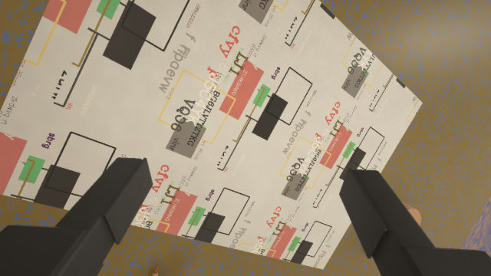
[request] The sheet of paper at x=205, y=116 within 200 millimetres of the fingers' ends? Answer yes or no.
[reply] yes
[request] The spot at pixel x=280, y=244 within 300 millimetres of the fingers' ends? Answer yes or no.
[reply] yes
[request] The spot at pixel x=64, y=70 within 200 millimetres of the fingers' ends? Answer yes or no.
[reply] yes
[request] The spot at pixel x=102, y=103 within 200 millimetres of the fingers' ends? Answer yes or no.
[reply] yes
